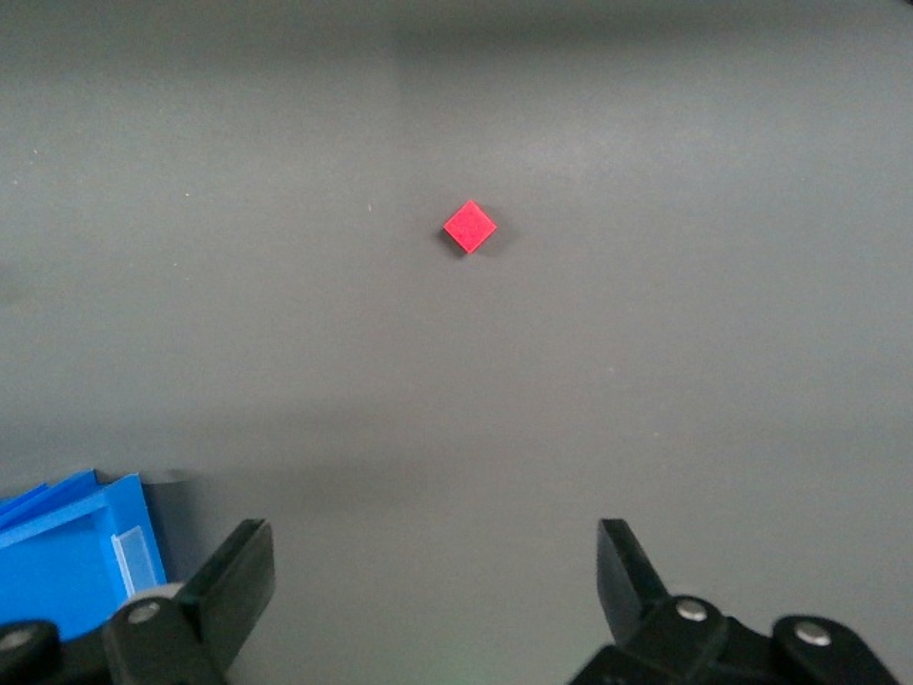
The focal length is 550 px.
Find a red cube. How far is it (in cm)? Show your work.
Position in the image: (470, 226)
Endpoints: (454, 243), (485, 211)
Apparent size = √((485 − 454)² + (243 − 211)²) = 45 px
Actual size ≈ 4.2 cm
Depth = focal length × actual size ÷ apparent size = 550 × 4.2 ÷ 45 = 51.3 cm
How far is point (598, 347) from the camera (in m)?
0.566
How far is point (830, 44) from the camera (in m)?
0.514
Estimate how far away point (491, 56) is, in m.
0.514
